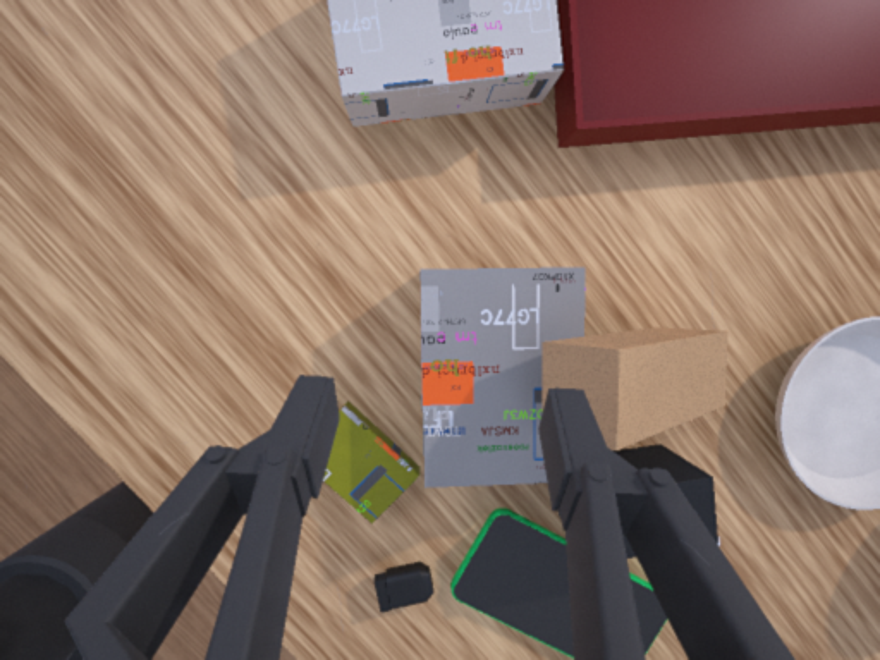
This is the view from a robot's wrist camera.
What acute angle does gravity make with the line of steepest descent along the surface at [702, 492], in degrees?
90°

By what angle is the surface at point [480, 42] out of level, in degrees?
0°

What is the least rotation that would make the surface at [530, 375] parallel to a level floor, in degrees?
0°

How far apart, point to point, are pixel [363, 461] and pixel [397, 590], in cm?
9.6 cm

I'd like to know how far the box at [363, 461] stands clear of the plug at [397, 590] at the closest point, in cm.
4.1 cm

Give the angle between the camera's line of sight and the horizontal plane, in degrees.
84°

